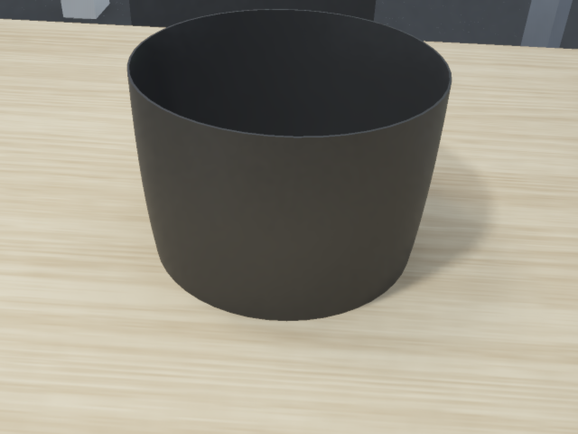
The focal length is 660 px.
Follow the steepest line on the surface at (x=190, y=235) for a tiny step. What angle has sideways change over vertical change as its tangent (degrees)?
4
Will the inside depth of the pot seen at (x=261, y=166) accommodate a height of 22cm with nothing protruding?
no
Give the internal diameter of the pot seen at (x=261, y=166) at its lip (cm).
17
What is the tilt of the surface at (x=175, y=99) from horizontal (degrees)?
88
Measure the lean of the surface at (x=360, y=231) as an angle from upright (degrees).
2
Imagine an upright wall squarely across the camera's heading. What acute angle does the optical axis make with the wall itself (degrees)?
55
